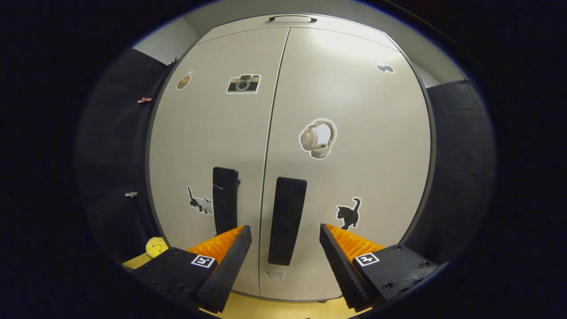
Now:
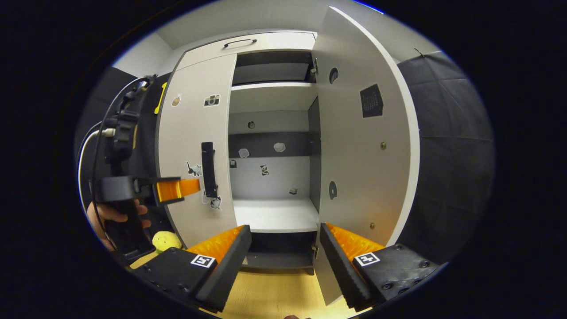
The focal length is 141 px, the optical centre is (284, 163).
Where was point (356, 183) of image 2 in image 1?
hidden
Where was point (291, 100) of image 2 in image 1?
hidden
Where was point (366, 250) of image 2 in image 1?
on the gripper
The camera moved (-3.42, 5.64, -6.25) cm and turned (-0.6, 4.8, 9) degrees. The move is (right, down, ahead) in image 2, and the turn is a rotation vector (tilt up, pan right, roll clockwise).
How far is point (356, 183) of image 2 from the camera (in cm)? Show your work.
Same point in image 1: hidden, so can't triangulate
Depth ≈ 16.9 cm
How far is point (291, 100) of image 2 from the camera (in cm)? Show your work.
Same point in image 1: hidden, so can't triangulate
Depth ≈ 47.9 cm
